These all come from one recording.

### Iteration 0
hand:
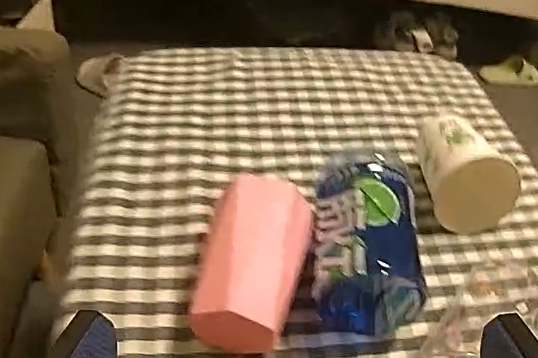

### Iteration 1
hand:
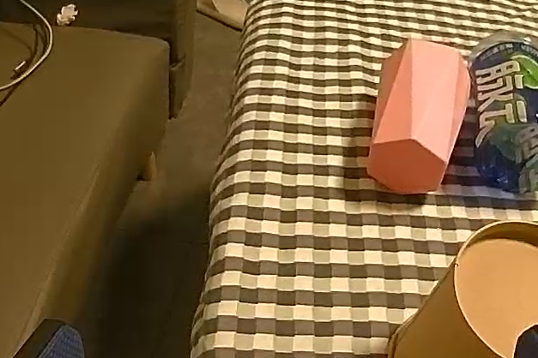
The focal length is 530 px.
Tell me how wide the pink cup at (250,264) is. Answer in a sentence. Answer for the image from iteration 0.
Edge to edge, the pink cup at (250,264) spans 0.058 m.
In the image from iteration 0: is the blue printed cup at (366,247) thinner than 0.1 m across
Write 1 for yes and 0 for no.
1
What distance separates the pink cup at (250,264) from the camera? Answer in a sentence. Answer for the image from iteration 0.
Measured from the camera, the pink cup at (250,264) is 0.292 m away.
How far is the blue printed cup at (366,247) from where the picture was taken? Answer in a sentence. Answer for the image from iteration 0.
The depth of the blue printed cup at (366,247) is 0.291 m.
